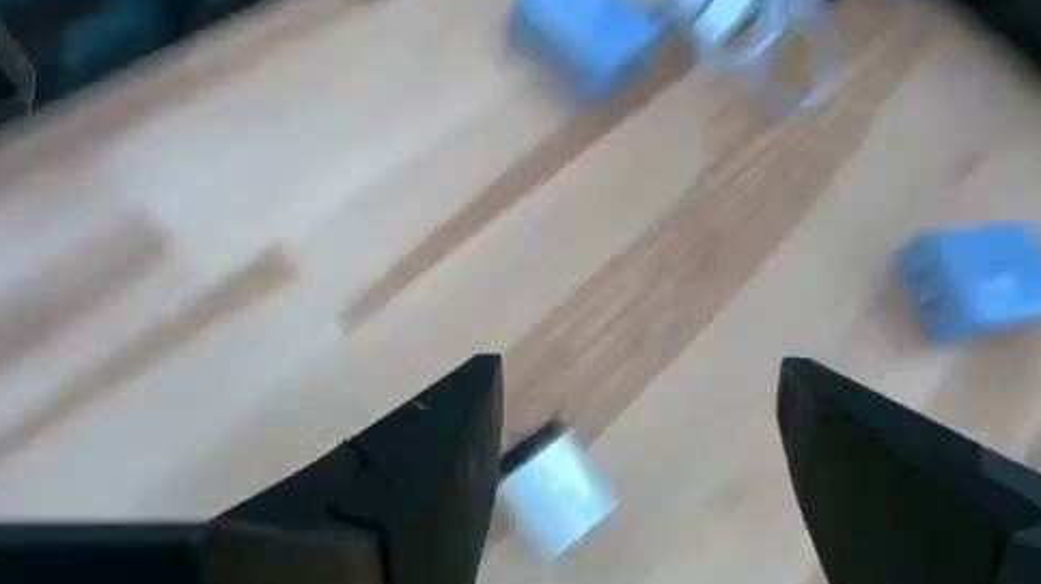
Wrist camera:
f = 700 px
- Teleop here, how wide is the small white-and-black cylinder so I can set the jaws? Tell me briefly.
- 3.0 centimetres, roughly.
- distance from camera to the small white-and-black cylinder? Tell me briefly.
- The depth is 21.5 centimetres.
